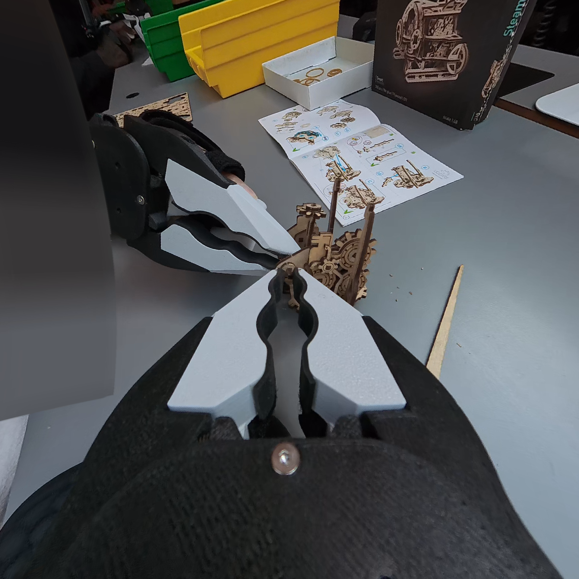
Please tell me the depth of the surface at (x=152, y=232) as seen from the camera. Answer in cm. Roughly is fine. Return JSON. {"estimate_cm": 18}
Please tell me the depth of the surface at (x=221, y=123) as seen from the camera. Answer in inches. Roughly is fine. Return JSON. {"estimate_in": 17}
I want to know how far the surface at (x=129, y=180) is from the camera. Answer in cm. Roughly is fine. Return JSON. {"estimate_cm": 16}
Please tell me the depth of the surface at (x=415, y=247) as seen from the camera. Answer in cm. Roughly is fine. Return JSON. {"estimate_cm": 22}
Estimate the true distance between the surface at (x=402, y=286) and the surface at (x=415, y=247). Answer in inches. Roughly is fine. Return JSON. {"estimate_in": 2}
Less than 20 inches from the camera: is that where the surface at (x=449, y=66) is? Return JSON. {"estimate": true}
